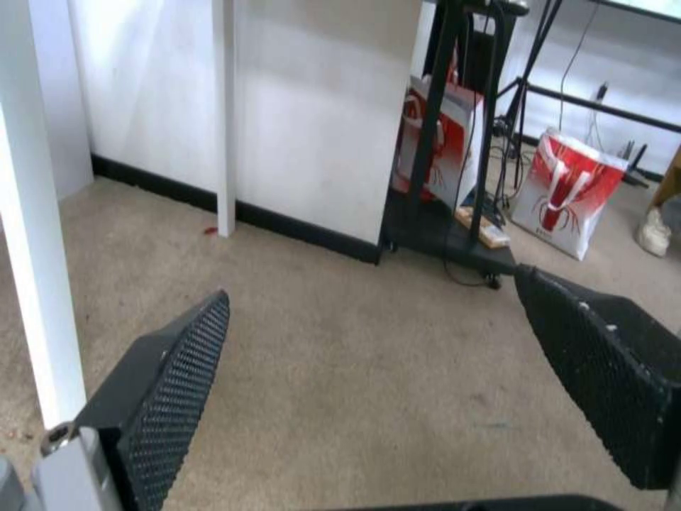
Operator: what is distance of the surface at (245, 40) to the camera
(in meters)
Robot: 0.842
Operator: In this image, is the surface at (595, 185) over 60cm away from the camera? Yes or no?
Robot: yes
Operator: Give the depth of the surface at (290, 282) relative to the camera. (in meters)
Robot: 0.871
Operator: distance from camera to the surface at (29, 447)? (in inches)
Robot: 19.0
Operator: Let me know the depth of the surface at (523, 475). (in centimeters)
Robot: 61.5
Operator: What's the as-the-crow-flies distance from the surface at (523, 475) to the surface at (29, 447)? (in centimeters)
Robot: 78.5
